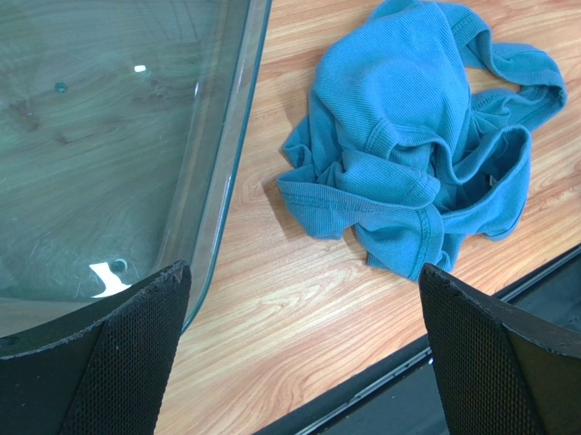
nearer the camera, point (115,400) or point (318,169): point (115,400)
nearer the camera, point (493,133) or point (452,385): point (452,385)
distance camera to point (389,82) (mm): 291
